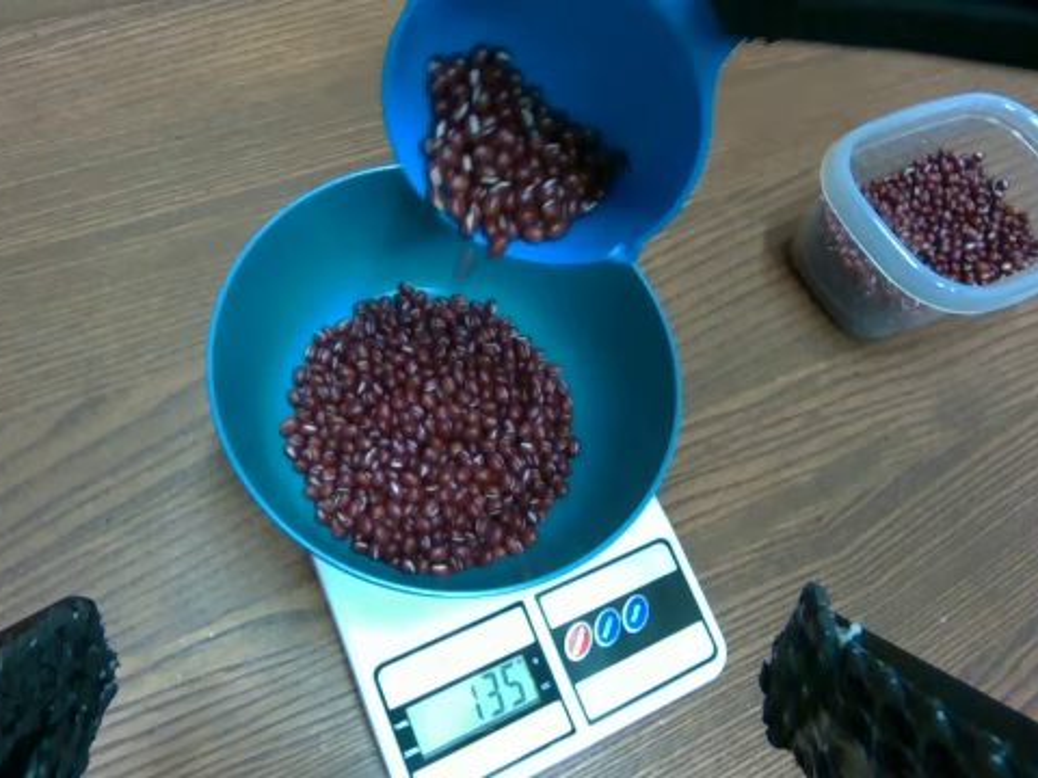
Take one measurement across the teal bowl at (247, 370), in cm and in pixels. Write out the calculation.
Real size ≈ 16.3 cm
Opposite edges: (214, 305), (655, 489)
Size in pixels = √((655 - 214)² + (489 - 305)²) = 478 px
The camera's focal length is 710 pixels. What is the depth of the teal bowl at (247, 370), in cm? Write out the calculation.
Depth = focal length × real size / size in pixels = 710 × 16.3 / 478 = 24.2 cm
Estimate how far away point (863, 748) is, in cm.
8.0
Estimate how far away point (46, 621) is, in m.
0.08
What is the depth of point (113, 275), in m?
0.35
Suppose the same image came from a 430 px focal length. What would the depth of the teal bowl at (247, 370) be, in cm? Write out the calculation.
Depth = focal length × real size / size in pixels = 430 × 16.3 / 478 = 14.7 cm
